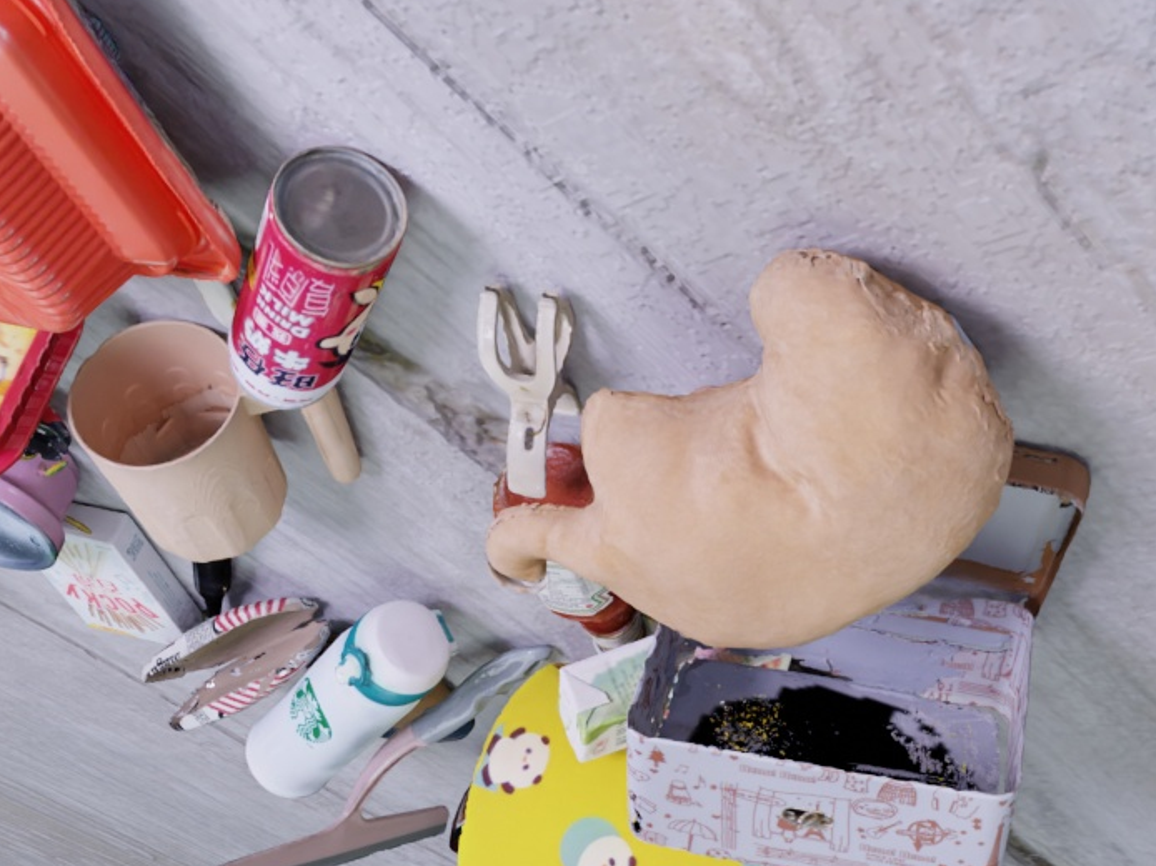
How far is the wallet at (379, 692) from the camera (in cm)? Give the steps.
Edges: (292, 718), (453, 686)
Actual size across the line of sight ≈ 11.6 cm
Size in the image = √((453 − 292)² + (718 − 686)²) = 164 px
Focal length ≈ 1530 px
Depth = focal length × actual size / size in the image = 1530 × 11.6 / 164 = 108.2 cm
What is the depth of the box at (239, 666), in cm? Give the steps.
Edges: (169, 717), (328, 624)
Actual size across the line of sight ≈ 12.5 cm
Size in the image = √((328 − 169)² + (717 − 624)²) = 184 px
Depth = focal length × actual size / size in the image = 1530 × 12.5 / 184 = 103.9 cm
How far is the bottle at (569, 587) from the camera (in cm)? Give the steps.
Edges: (548, 443), (629, 643)
Actual size across the line of sight ≈ 11.3 cm
Size in the image = √((629 − 548)² + (643 − 443)²) = 216 px
Depth = focal length × actual size / size in the image = 1530 × 11.3 / 216 = 80.0 cm
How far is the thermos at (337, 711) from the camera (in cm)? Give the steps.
Edges: (255, 778), (440, 615)
Actual size across the line of sight ≈ 16.1 cm
Size in the image = √((440 − 255)² + (778 − 615)²) = 247 px
Depth = focal length × actual size / size in the image = 1530 × 16.1 / 247 = 99.7 cm
